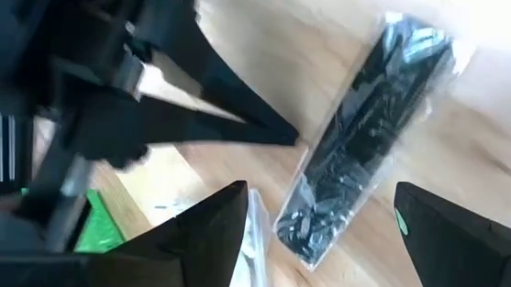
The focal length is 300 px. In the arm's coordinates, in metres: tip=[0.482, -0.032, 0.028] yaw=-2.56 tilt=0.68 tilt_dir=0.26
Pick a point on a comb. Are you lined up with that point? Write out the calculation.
Comb: pixel (368, 133)
Where the gripper would land, going straight down: (364, 172)
Gap right in the image ≈ 0.001 m
Gap up in the image ≈ 0.018 m
Image right, in the arm's axes = (cos(yaw), sin(yaw)) = (cos(-2.56), sin(-2.56)) = (-0.836, -0.549)
Image up, in the arm's axes = (-sin(yaw), cos(yaw)) = (0.549, -0.836)
Move = gap right · image right + gap up · image up = 0.001 · (-0.836, -0.549) + 0.018 · (0.549, -0.836) = (0.009, -0.016) m
New position = tip + move = (0.482, -0.032) + (0.009, -0.016) = (0.491, -0.048) m
Length of the move = √(0.009² + (-0.016)²) = 0.018 m
Lined up (within 0.02 m)? 0.018 < 0.02, so yes
